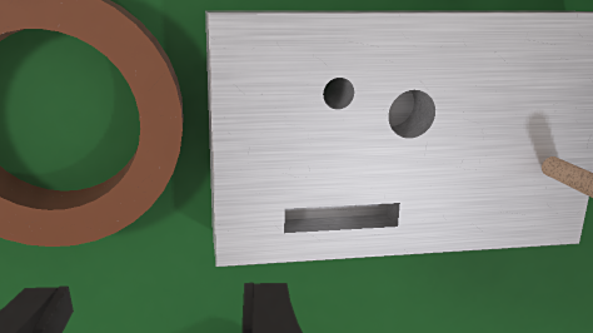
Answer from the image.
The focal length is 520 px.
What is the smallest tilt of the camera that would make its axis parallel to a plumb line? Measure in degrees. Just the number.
21

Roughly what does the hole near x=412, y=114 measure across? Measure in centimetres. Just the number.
2

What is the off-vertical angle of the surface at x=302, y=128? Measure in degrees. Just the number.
90

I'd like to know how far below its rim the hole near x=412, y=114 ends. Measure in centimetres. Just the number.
2

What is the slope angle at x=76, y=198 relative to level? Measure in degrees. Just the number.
90

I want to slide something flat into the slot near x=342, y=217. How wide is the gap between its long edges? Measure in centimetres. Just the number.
1

